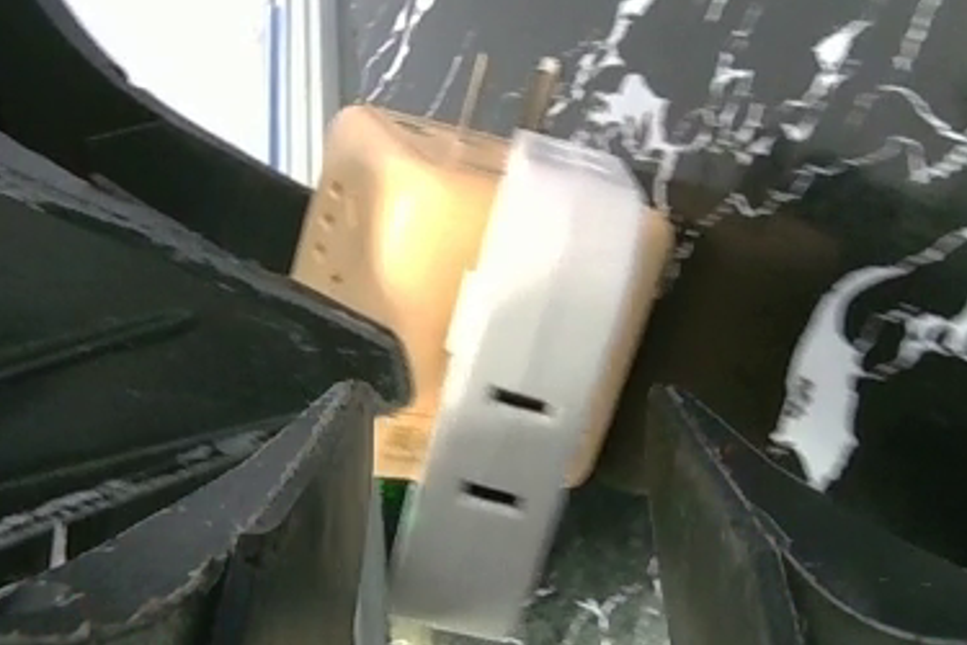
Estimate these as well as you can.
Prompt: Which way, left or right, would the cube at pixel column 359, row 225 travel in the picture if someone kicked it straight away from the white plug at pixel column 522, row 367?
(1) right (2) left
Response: (2) left

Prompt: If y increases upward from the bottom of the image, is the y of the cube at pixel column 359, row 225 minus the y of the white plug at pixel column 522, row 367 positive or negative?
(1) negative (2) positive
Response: (2) positive

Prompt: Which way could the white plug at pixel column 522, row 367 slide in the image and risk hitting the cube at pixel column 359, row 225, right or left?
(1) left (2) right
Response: (1) left

